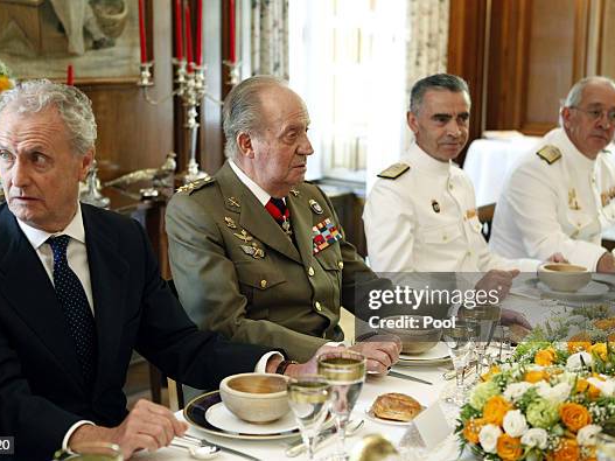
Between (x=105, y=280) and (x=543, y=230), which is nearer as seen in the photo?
(x=105, y=280)

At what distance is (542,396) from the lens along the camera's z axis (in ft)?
5.00

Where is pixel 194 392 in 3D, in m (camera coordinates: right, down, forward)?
(-0.29, 0.41, 2.49)

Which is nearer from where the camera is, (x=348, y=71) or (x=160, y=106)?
(x=160, y=106)

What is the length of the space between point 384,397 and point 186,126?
9.19 feet

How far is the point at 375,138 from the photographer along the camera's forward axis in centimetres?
599

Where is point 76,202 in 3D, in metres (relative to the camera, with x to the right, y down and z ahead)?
(-0.50, -0.06, 2.12)

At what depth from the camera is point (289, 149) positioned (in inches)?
101

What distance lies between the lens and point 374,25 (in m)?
6.02

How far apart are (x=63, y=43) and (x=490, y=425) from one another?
3.37 metres

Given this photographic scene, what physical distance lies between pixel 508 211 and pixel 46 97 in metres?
2.32

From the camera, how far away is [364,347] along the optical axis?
211 cm

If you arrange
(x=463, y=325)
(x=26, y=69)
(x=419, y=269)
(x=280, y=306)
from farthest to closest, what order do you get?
(x=26, y=69) → (x=419, y=269) → (x=280, y=306) → (x=463, y=325)

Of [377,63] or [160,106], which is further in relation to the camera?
[377,63]

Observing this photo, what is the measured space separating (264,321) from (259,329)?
35mm

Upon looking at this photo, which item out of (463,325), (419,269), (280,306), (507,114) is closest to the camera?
(463,325)

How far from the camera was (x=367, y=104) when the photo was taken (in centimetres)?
619

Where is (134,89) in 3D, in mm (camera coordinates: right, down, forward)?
(-837, -684, 4752)

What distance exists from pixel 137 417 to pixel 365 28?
4.73 meters

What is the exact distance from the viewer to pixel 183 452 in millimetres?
1667

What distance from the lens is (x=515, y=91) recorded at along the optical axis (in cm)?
646

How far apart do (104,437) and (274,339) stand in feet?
2.21

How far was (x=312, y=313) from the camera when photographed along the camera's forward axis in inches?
102
